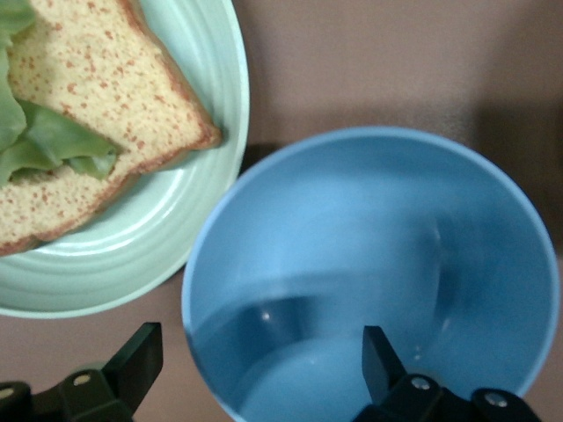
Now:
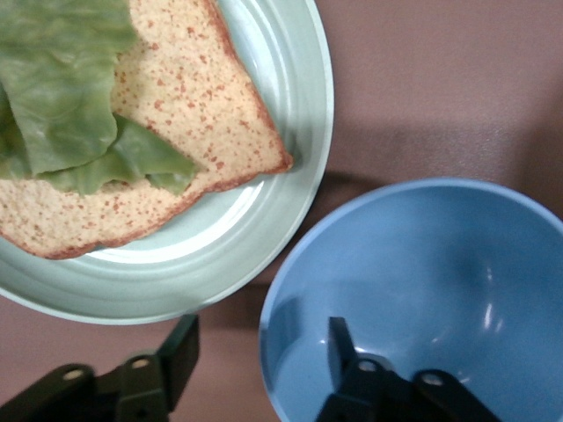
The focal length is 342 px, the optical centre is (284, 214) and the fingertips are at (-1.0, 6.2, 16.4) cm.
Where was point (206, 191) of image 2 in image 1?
[130, 173]
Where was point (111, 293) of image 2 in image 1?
[59, 287]
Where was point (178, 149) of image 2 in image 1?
[96, 132]
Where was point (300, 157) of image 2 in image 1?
[228, 132]
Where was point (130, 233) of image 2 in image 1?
[63, 223]
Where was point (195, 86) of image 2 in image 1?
[105, 64]
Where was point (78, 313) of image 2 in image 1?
[30, 310]
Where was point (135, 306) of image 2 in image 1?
[82, 297]
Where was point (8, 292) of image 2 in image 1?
out of view
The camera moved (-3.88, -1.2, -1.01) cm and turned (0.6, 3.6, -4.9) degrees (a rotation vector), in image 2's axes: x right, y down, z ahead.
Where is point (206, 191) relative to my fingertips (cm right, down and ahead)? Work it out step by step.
Same point in image 1: (130, 173)
Lens distortion: small
With the camera's turn undone = (130, 173) rotated by (-0.6, -3.6, 4.9) degrees = (108, 161)
Shift in x = 108 - 206 = -98 px
Pixels from centre = 108 - 284 = -176 px
Depth = (focal length * move right - pixels from centre * move ahead) / shift = (342 * (-3.88) - (-176) * (-1.01)) / (-98) = (-1326.96 - 177.76) / (-98) = -1504.72 / (-98) = 15.4 cm
Right of the camera = (x - centre x) * depth / focal length = (206 - 284) * 15.4 / 342 = -3.5 cm
Down from the camera = (y - centre y) * depth / focal length = (191 - 214) * 15.4 / 342 = -1.0 cm
From the fingertips = (right, down, depth) - fingertips = (-3.5, -1.0, 15.4) - (-1.0, 6.2, 16.4) = (-2.5, -7.2, -1.0) cm
Between the fingers? no
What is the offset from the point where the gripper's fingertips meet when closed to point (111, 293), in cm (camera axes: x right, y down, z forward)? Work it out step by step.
Same point in image 1: (59, 287)
Lens distortion: small
With the camera's turn undone = (59, 287) rotated by (-0.6, -3.6, 4.9) degrees = (20, 273)
Shift in x = 20 - 111 = -91 px
Pixels from centre = 20 - 284 = -264 px
Depth = (focal length * move right - pixels from centre * move ahead) / shift = (342 * (-3.88) - (-264) * (-1.01)) / (-91) = (-1326.96 - 266.64) / (-91) = -1593.6 / (-91) = 17.5 cm
Right of the camera = (x - centre x) * depth / focal length = (111 - 284) * 17.5 / 342 = -8.9 cm
Down from the camera = (y - centre y) * depth / focal length = (293 - 214) * 17.5 / 342 = 4.0 cm
From the fingertips = (right, down, depth) - fingertips = (-8.9, 4.0, 17.5) - (-1.0, 6.2, 16.4) = (-7.9, -2.2, 1.1) cm
Between the fingers? no
